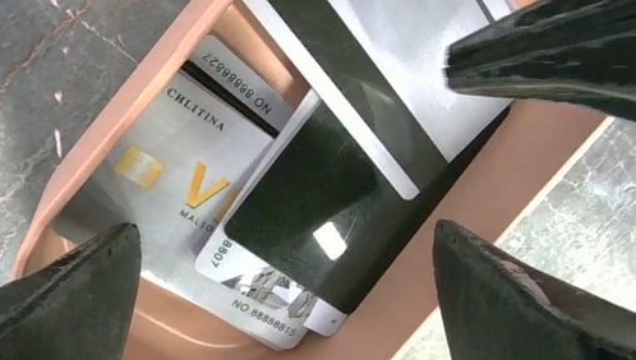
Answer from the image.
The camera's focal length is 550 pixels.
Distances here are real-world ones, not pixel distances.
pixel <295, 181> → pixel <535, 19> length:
7.7 cm
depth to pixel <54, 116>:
14.7 cm
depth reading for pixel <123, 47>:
14.7 cm
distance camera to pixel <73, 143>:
15.1 cm
